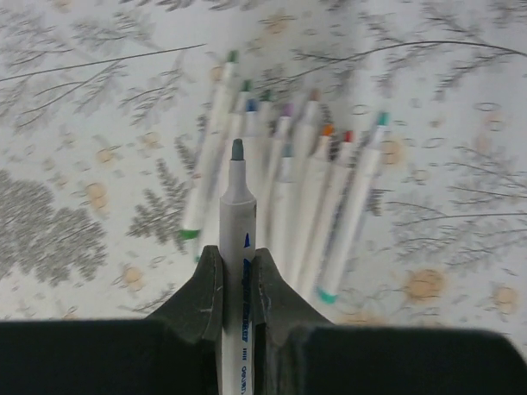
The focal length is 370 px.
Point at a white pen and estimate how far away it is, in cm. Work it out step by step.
Position in the image: (367, 167)
Edges: (323, 301), (386, 112)
Size in pixels = sqrt((386 - 323)**2 + (301 - 112)**2) = 199 px
Real size ~ 11.7 cm
Depth = focal length * real size / size in pixels = 370 * 11.7 / 199 = 21.8 cm
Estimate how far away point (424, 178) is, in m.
0.21
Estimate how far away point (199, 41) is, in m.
0.22
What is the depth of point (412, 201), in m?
0.21
